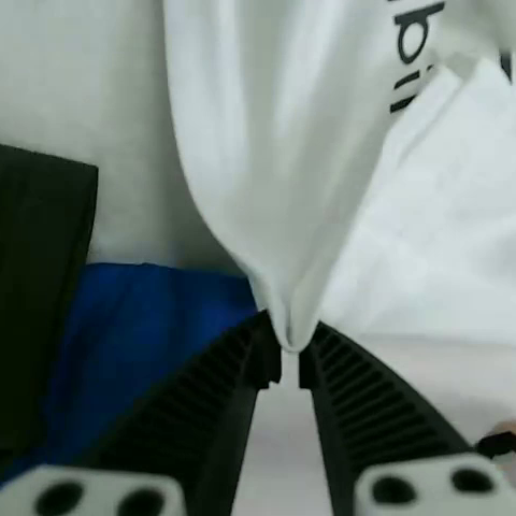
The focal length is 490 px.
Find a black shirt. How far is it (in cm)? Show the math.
Pixel: (20, 300)
Endpoints: (29, 152), (29, 446)
Span in the image = 446 − 152 = 294 px
Actual span ≈ 8.1 cm
Distance = focal length × actual span / span in the image = 490 × 8.1 / 294 = 13.5 cm
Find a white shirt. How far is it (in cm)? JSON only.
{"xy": [316, 183], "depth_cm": 13.6}
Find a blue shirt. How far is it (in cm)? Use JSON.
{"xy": [133, 343], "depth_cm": 14.7}
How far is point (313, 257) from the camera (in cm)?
13.7
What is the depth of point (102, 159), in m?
0.146
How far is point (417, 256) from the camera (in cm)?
15.2
